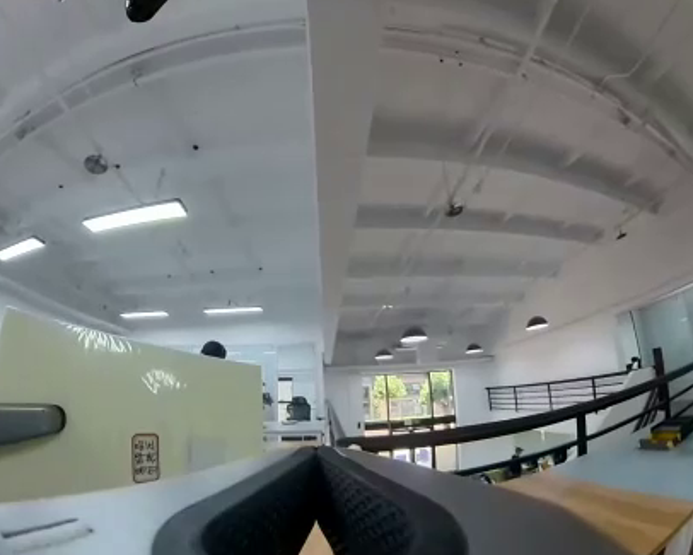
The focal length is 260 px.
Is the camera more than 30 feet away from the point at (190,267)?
no
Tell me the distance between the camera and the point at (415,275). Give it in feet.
Looks like 16.6 feet.
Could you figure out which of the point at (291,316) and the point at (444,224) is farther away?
The point at (291,316) is further away.
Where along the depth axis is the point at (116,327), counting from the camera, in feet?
Close to 15.1 feet.
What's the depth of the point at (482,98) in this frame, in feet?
Its depth is about 6.9 feet.
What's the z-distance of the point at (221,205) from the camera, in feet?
Depth: 10.3 feet.
